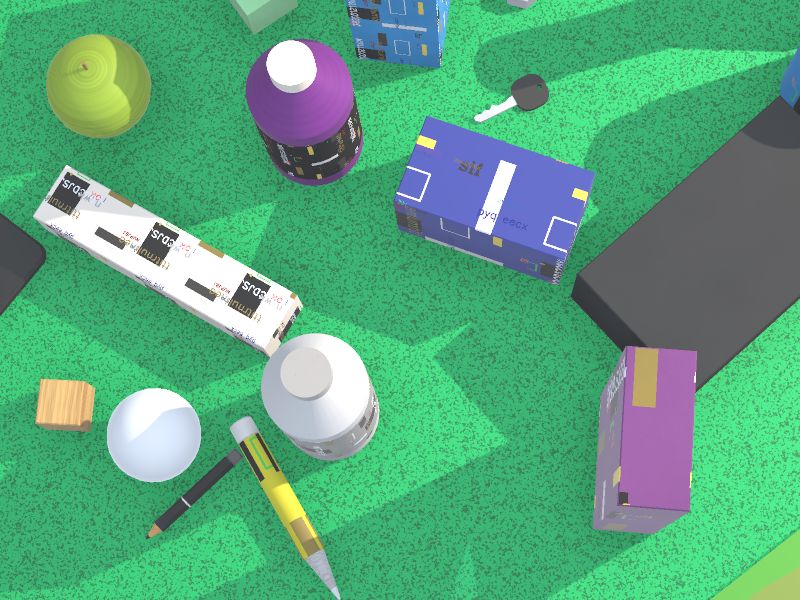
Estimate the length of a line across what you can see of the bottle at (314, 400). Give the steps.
Physical size ~ 6.4 cm
Endpoints: (274, 421), (367, 374)
Size in the image = sqrt((367 - 274)**2 + (421 - 374)**2) = 104 px
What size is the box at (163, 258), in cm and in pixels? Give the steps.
Physical size ~ 19.2 cm
Endpoints: (48, 192), (288, 329)
Size in the image = sqrt((288 - 48)**2 + (329 - 192)**2) = 276 px
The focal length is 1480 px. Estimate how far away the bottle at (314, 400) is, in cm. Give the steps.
Depth = focal length * physical size / size in the image = 1480 * 6.4 / 104 = 91.1 cm
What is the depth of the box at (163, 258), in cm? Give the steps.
Depth = focal length * physical size / size in the image = 1480 * 19.2 / 276 = 103.0 cm
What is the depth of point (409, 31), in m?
1.01
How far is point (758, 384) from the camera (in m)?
1.01
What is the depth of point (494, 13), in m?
1.08
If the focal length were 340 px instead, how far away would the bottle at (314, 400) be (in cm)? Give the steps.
Depth = focal length * physical size / size in the image = 340 * 6.4 / 104 = 20.9 cm
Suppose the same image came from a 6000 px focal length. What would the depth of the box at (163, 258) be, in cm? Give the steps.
Depth = focal length * physical size / size in the image = 6000 * 19.2 / 276 = 417.4 cm
